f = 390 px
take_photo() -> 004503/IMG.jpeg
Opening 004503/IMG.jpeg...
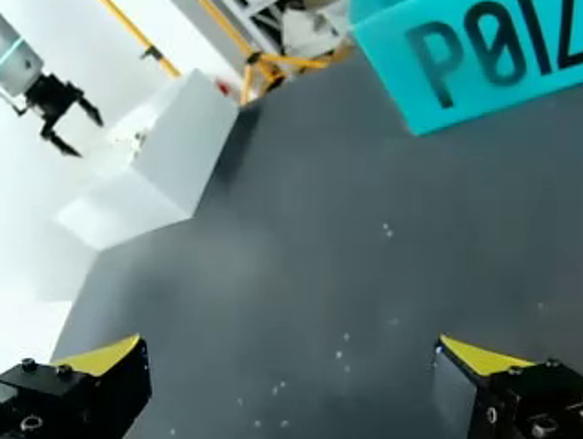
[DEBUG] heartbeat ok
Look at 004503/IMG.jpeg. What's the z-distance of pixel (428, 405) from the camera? Approx. 25.1cm
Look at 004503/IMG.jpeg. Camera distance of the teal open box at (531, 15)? Approx. 27.7cm
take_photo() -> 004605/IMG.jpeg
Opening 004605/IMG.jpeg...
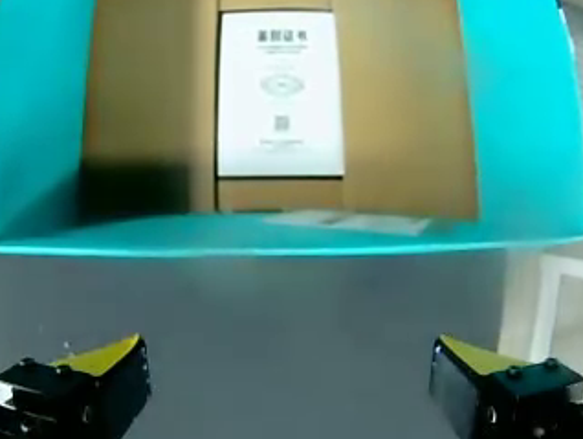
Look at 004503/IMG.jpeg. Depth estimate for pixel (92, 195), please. Approx. 65.9cm
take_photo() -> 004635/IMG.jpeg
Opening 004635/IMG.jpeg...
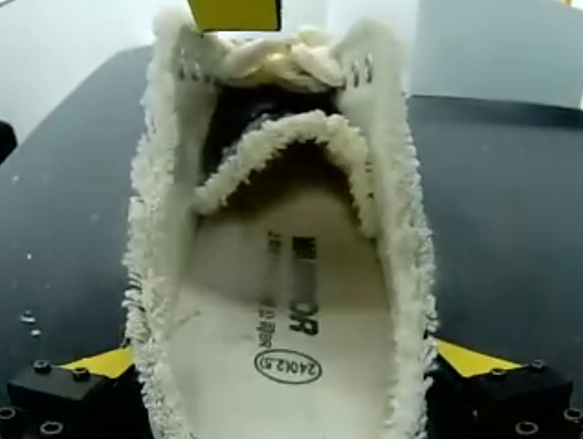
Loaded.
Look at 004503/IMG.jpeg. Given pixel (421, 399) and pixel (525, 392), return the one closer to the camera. Pixel (525, 392)
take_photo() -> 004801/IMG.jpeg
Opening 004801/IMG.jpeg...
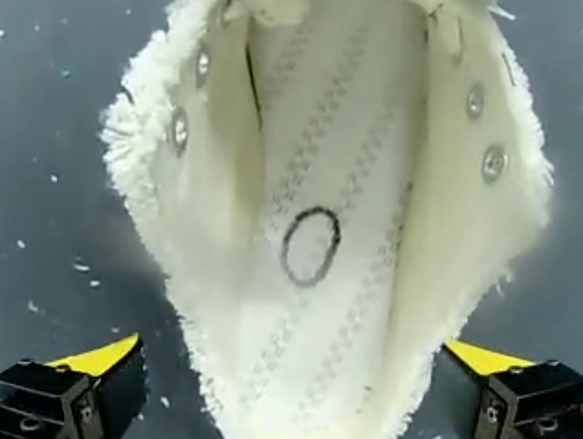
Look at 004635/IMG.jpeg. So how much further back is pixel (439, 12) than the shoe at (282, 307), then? Approx. 22.1cm
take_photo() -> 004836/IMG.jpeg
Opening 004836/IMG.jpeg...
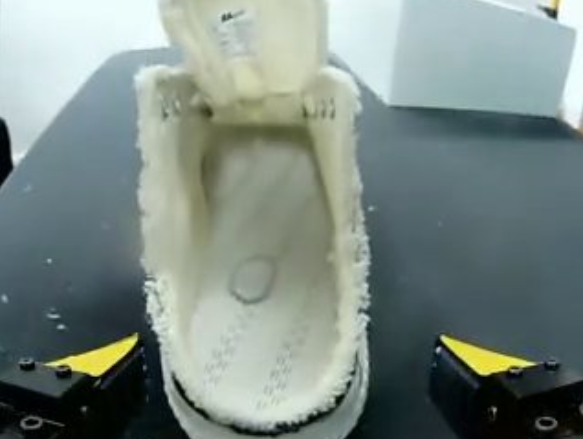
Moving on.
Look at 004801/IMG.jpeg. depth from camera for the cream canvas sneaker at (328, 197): Approx. 16.0cm
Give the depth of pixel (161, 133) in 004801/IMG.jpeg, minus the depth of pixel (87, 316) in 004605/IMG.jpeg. -28.3cm
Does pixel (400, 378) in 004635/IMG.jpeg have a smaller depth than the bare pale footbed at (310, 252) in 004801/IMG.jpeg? Yes
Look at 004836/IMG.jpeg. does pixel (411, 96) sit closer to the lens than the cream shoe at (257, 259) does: No
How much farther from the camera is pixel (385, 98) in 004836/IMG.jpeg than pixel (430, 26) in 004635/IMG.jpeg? 8.2cm
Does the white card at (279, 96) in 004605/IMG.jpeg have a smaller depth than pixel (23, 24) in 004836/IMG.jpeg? Yes
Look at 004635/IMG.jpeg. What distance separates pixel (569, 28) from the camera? Approx. 34.7cm
